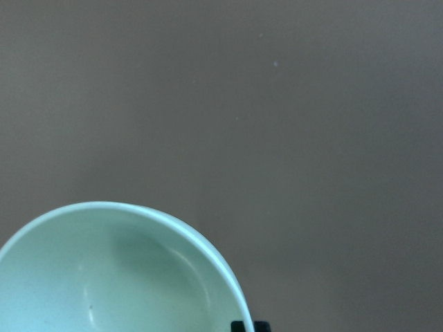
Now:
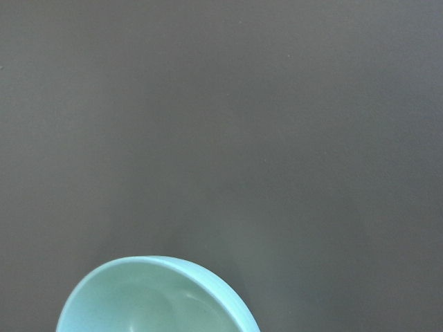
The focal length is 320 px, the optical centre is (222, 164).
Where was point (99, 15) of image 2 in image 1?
[64, 62]
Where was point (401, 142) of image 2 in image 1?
[332, 209]
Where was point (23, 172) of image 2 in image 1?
[0, 206]
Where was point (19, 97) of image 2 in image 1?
out of view
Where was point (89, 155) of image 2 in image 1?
[59, 197]
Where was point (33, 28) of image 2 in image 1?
[4, 68]
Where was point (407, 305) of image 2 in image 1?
out of view
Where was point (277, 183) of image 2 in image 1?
[225, 237]
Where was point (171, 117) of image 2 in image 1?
[131, 167]
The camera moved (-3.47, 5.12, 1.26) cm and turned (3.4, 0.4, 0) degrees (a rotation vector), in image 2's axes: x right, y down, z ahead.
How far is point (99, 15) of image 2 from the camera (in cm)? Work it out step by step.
In image 1: (64, 62)
Lens distortion: small
Without the rotation = (64, 62) rotated by (-3.4, -0.4, 0) degrees = (64, 82)
Disparity in y = 82 - 15 = 67 px
Pixels from centre = 82 - 164 = -82 px
Depth = (focal length * move down - pixels from centre * move ahead) / disparity = (320 * 5.12 - (-82) * 1.26) / 67 = (1638.4 - (-103.32)) / 67 = 1741.72 / 67 = 26.0 cm
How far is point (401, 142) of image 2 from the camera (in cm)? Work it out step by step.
In image 1: (332, 209)
Lens distortion: small
Without the rotation = (332, 209) rotated by (-3.4, -0.4, 0) degrees = (331, 228)
Disparity in y = 228 - 142 = 86 px
Pixels from centre = 228 - 164 = 64 px
Depth = (focal length * move down - pixels from centre * move ahead) / disparity = (320 * 5.12 - 64 * 1.26) / 86 = (1638.4 - 80.64) / 86 = 1557.76 / 86 = 18.1 cm
